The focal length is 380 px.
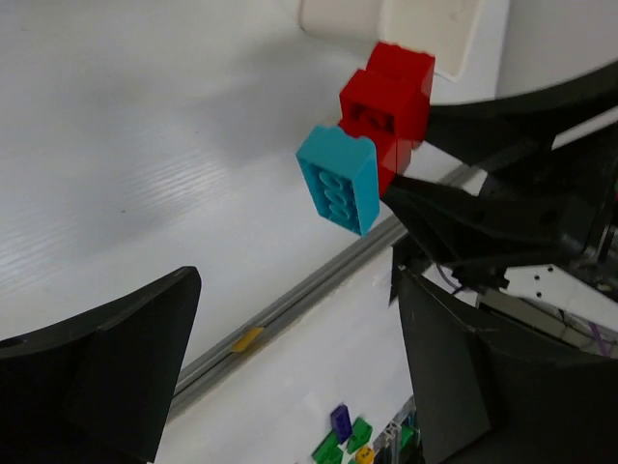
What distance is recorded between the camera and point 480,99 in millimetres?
624

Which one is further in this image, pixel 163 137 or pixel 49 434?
pixel 163 137

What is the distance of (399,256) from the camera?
58.0 cm

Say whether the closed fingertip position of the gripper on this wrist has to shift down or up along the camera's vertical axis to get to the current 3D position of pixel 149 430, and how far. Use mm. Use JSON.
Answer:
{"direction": "down", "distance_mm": 39}

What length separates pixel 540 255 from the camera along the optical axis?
0.532 feet

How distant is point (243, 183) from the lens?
0.338 meters

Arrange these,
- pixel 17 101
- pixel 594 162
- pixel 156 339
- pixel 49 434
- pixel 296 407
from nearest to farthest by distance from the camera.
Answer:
pixel 49 434, pixel 156 339, pixel 594 162, pixel 17 101, pixel 296 407

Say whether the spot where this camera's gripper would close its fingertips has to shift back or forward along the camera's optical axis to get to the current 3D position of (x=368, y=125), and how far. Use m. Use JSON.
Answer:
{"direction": "forward", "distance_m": 0.043}

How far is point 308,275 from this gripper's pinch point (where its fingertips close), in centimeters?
30.6

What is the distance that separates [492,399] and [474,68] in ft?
2.023

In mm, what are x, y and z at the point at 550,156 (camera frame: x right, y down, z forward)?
(128, -42, 198)

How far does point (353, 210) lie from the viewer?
19.5 cm

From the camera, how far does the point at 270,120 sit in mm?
335

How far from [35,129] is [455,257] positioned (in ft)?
0.839

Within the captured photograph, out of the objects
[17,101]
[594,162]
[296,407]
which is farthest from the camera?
[296,407]

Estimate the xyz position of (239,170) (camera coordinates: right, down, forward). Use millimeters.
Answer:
(-60, -56, 330)

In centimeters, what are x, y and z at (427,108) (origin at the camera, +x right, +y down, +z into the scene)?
(6.6, -7.0, 20.9)

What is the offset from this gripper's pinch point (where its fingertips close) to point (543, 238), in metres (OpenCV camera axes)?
(0.101, -0.015, 0.002)

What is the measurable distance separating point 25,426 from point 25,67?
0.216 m

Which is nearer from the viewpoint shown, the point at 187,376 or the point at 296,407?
the point at 187,376

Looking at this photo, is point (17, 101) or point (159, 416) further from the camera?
point (17, 101)

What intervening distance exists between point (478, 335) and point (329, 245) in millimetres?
381

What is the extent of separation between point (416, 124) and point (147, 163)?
18.7 centimetres

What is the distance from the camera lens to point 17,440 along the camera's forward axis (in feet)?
0.210

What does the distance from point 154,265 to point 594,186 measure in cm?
28.7

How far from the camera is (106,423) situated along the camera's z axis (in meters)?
0.086

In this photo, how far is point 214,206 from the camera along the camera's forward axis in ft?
1.064
